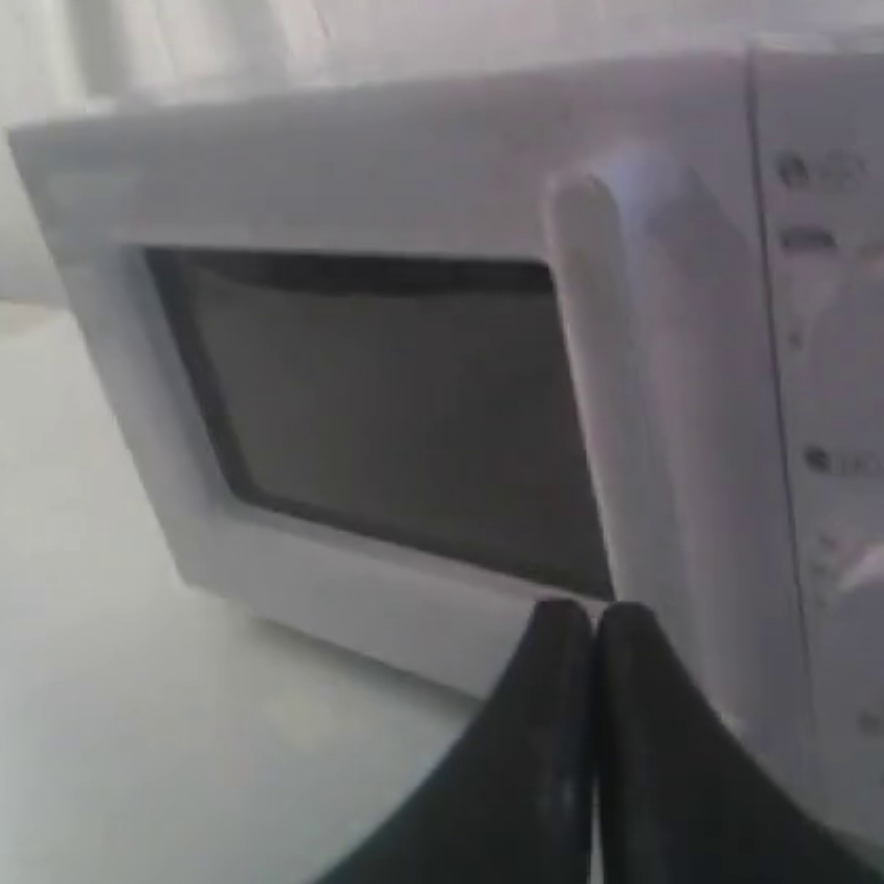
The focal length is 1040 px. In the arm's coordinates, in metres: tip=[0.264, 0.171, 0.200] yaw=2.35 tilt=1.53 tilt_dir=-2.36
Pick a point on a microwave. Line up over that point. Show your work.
Microwave: pixel (608, 429)
Spot straight below the gripper: below the image
Error right in the image ≈ 0.003 m
Error up in the image ≈ 0.142 m
Image right, in the arm's axes = (cos(yaw), sin(yaw)) = (cos(2.35), sin(2.35)) = (-0.703, 0.711)
Image up, in the arm's axes = (-sin(yaw), cos(yaw)) = (-0.711, -0.703)
Move = error right · image right + error up · image up = 0.003 · (-0.703, 0.711) + 0.142 · (-0.711, -0.703) = (-0.103, -0.098) m
Target = tip + move = (0.264, 0.171) + (-0.103, -0.098) = (0.161, 0.073) m
Length of the move = √((-0.103)² + (-0.098)²) = 0.142 m
Lined up to begin with (within 0.02 m)? 0.142 ≥ 0.02, so no
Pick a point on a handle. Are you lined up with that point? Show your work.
Handle: pixel (633, 347)
Spot straight below the gripper: below the image
Error right in the image ≈ 0.013 m
Error up in the image ≈ 0.137 m
Image right, in the arm's axes = (cos(yaw), sin(yaw)) = (cos(2.35), sin(2.35)) = (-0.703, 0.711)
Image up, in the arm's axes = (-sin(yaw), cos(yaw)) = (-0.711, -0.703)
Move = error right · image right + error up · image up = 0.013 · (-0.703, 0.711) + 0.137 · (-0.711, -0.703) = (-0.107, -0.087) m
Target = tip + move = (0.264, 0.171) + (-0.107, -0.087) = (0.157, 0.084) m
Length of the move = √((-0.107)² + (-0.087)²) = 0.138 m
Lined up (within 0.02 m)? 0.138 ≥ 0.02, so no
